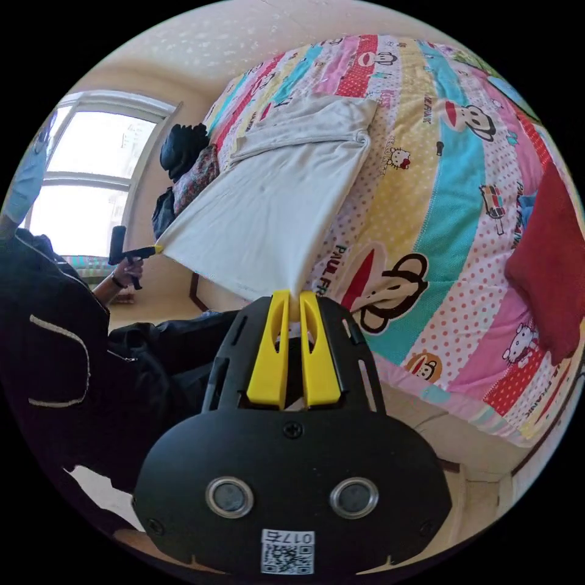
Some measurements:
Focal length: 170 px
Can you tell how far point column 425, row 322 is from the camera? Tell me briefly.
Looks like 23.8 centimeters.
Where along the depth axis is point column 423, row 281, counting from the camera? Answer in a sentence.
I'd say 23.7 centimeters.
Please determine whether point column 250, row 336 is closer to the camera than point column 424, row 298.
Yes.
Point column 333, row 417 or point column 158, row 262: which one is nearer the camera? Tell me briefly.
Point column 333, row 417, by the look of it.
